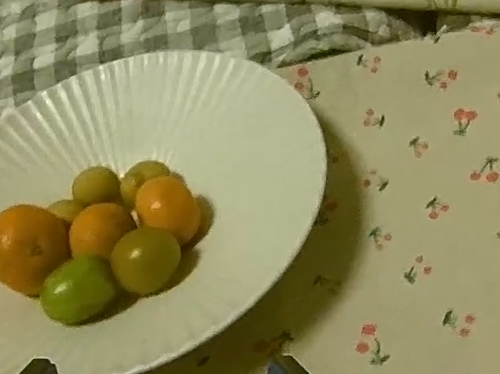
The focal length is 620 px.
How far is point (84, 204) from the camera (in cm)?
31.4
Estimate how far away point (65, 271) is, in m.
0.264
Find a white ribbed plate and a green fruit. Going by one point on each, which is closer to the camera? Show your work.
White ribbed plate: pixel (219, 117), depth ≈ 32.0 cm
Green fruit: pixel (78, 288), depth ≈ 26.1 cm
Comparison: 26.1 < 32.0
Answer: green fruit
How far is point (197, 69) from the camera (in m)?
0.334
